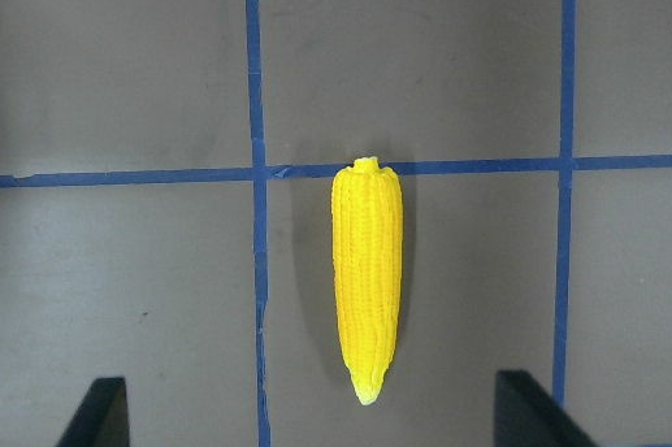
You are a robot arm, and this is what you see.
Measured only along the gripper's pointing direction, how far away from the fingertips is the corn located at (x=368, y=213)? 26.6 cm.
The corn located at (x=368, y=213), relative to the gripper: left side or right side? Right.
